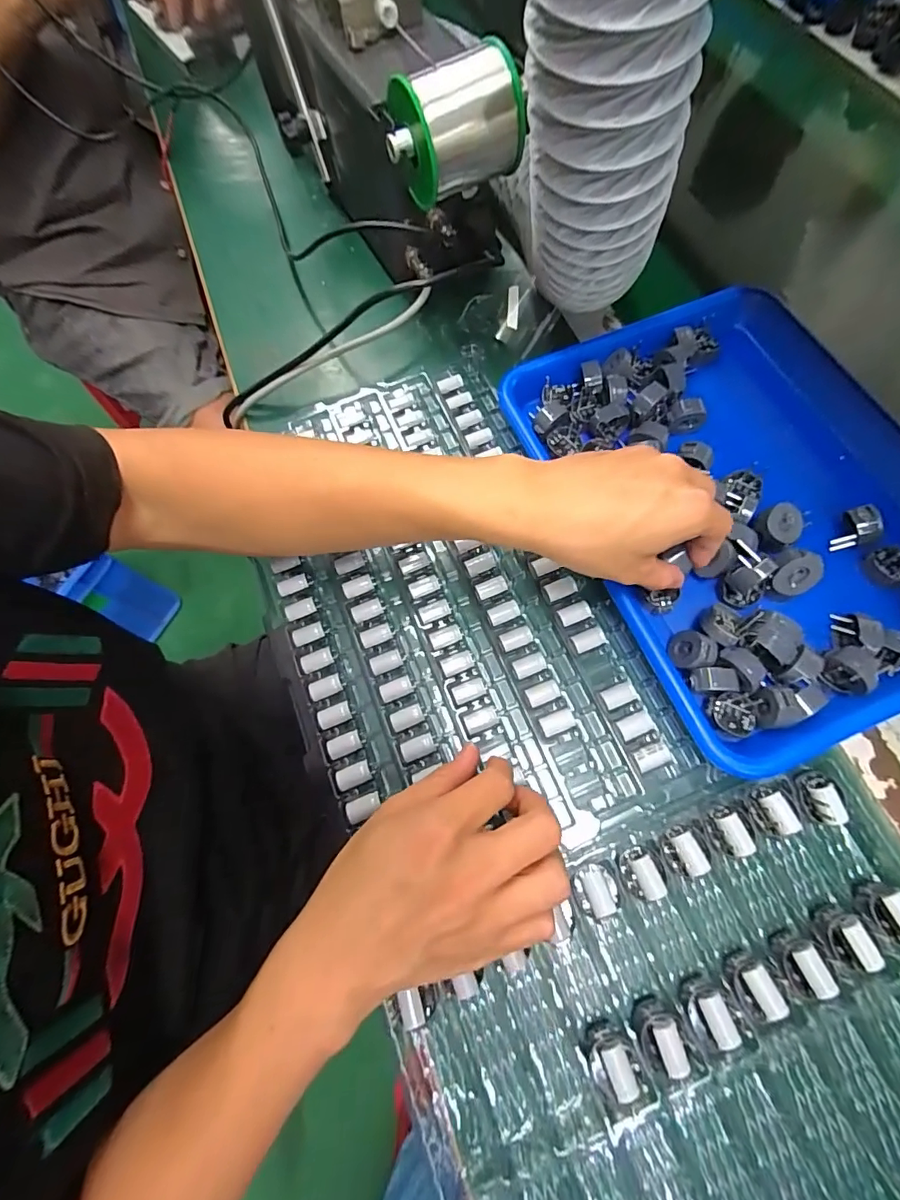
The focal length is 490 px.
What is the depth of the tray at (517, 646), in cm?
34.0
